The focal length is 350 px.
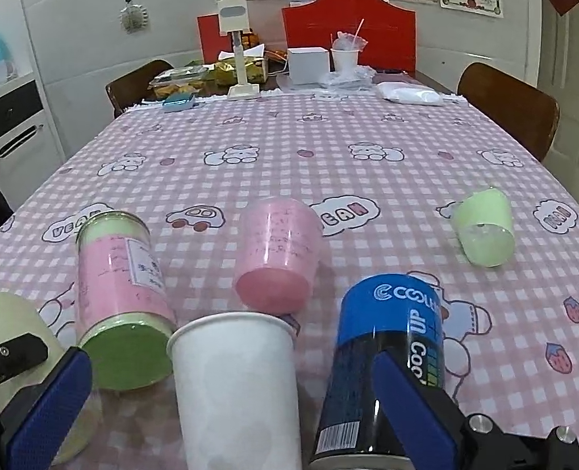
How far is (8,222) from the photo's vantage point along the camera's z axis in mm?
379

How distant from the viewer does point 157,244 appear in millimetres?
333

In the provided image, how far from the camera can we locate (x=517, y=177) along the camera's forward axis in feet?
1.43

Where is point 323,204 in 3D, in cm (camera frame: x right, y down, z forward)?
(3.7, -3.4, 38.4)

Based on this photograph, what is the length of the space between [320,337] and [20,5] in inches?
67.17

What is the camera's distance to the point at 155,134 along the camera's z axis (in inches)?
23.40

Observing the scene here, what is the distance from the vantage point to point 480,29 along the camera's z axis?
105.7 centimetres

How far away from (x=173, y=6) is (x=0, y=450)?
138.4cm

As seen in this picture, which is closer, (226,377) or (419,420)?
(419,420)

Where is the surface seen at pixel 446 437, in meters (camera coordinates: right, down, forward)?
(0.042, 0.049, 0.071)

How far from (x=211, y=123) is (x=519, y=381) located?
609mm

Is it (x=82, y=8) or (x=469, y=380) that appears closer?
(x=469, y=380)

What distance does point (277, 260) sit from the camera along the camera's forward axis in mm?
232

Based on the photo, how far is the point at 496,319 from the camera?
0.807ft

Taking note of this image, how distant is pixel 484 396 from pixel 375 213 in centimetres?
21.9

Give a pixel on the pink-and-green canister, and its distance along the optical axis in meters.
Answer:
(124,303), 0.184 meters

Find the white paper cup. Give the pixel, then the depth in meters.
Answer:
(238,405), 0.143 meters

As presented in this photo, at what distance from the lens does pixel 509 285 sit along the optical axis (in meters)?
0.28

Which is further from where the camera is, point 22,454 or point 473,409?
point 473,409
